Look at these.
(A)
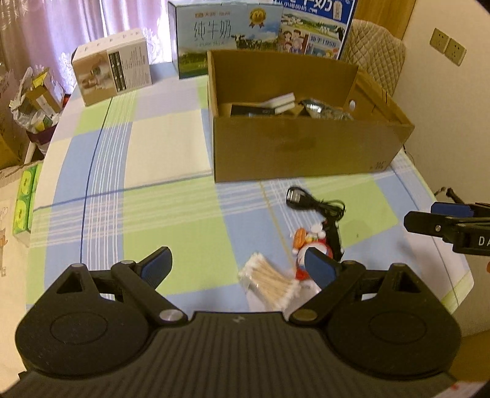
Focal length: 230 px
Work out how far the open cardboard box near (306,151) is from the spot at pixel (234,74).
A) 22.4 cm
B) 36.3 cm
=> A
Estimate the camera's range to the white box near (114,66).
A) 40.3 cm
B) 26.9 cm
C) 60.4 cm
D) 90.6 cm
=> A
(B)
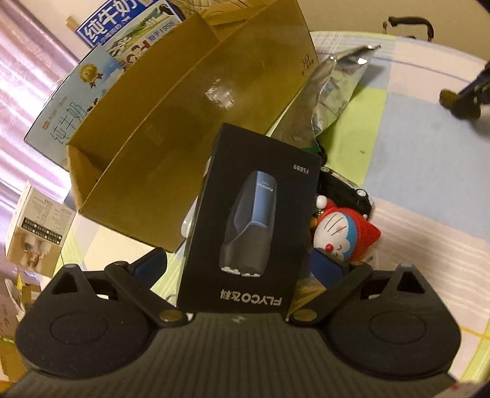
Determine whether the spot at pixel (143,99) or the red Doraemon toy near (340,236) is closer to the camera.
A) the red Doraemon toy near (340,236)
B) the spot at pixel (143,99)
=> A
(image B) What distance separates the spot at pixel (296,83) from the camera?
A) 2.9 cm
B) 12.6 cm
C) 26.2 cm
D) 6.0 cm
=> C
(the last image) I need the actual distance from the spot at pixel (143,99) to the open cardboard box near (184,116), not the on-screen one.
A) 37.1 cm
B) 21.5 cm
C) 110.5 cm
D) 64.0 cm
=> B
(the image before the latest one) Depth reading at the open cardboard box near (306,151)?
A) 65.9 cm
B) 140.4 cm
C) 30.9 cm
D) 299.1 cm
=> C
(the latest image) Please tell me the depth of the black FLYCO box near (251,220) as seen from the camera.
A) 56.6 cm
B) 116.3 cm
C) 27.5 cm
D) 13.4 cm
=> D
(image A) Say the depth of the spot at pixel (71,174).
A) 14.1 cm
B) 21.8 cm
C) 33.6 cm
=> C
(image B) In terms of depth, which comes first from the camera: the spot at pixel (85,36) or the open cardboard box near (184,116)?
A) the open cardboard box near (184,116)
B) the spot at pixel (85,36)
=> A
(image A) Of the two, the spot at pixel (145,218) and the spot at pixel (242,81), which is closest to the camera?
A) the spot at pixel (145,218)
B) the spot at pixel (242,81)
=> A
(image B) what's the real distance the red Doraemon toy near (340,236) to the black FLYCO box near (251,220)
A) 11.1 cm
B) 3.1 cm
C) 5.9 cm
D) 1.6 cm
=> C
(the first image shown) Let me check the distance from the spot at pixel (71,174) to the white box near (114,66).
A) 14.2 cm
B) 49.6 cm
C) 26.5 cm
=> C
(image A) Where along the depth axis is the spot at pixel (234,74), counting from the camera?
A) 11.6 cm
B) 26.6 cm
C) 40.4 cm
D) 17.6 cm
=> C
